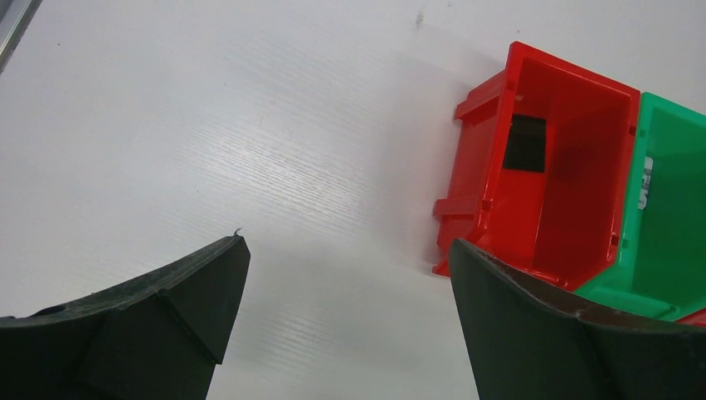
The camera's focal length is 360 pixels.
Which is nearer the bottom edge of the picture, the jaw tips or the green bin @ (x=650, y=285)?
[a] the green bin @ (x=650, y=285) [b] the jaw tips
[a] the green bin @ (x=650, y=285)

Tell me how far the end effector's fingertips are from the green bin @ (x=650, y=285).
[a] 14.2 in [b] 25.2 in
[a] 14.2 in

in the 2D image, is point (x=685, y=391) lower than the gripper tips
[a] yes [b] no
[a] yes

